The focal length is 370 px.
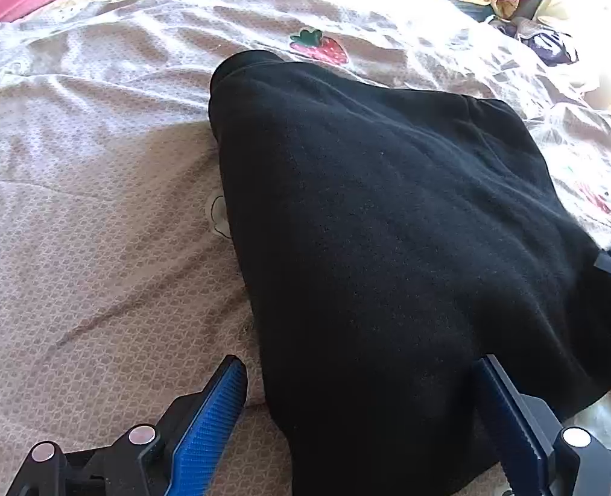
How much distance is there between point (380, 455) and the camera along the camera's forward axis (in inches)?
3.62

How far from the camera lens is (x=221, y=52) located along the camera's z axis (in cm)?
29.1

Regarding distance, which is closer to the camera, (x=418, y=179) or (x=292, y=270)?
(x=292, y=270)

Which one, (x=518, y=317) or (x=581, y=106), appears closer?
(x=518, y=317)

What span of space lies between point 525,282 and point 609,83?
1784 millimetres

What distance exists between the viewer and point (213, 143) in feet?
0.737

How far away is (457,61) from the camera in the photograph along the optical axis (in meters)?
0.371

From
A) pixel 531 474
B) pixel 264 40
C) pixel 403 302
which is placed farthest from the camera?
pixel 264 40

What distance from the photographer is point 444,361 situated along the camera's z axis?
102 millimetres

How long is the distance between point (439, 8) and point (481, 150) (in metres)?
0.641

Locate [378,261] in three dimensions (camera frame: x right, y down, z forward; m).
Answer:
(0.023, 0.004, 0.114)

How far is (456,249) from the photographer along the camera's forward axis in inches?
4.84

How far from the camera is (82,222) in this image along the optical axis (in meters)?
0.175

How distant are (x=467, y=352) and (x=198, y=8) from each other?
400mm

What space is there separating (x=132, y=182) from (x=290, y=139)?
10.5 centimetres

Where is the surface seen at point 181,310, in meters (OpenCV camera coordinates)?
(-0.056, 0.027, 0.159)

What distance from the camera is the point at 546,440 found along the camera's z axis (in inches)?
2.42

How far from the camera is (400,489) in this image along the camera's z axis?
91 mm

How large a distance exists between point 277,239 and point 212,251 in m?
0.066

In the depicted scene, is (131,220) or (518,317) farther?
(131,220)

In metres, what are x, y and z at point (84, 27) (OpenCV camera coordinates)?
(-0.223, -0.214, 0.267)

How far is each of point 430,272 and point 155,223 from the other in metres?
0.138

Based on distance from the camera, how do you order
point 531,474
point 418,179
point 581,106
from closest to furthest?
point 531,474 → point 418,179 → point 581,106
